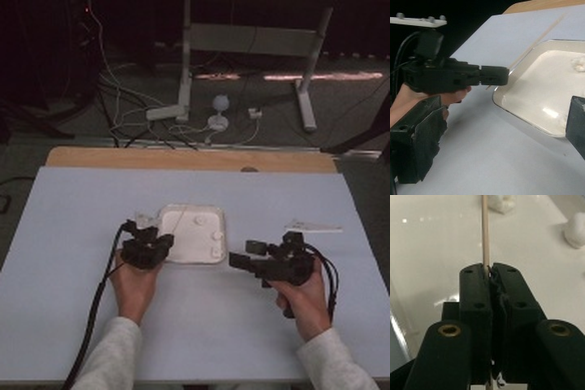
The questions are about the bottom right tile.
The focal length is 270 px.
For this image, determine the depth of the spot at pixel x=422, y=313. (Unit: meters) 0.137 meters.
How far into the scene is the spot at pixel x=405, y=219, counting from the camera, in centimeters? Around 16.3 centimeters.
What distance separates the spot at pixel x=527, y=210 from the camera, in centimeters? Depth: 19.6 centimeters.
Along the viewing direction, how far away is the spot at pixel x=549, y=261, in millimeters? I'd estimate 179 millimeters.
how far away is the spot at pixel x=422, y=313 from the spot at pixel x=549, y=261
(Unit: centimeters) About 8.9 centimeters apart.
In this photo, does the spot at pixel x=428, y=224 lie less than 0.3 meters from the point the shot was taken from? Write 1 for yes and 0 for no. 1
